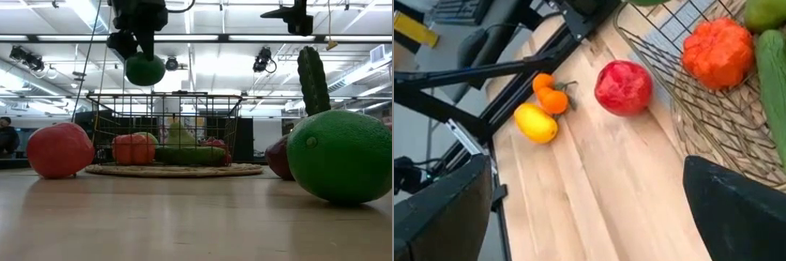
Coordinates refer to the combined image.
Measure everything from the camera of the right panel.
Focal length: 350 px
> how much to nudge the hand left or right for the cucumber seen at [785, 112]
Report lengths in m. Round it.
Right by 0.20 m
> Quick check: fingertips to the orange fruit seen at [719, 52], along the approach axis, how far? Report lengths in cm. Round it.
28 cm
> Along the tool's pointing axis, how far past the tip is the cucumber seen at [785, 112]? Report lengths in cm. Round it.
20 cm
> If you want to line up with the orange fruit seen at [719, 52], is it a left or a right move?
Right
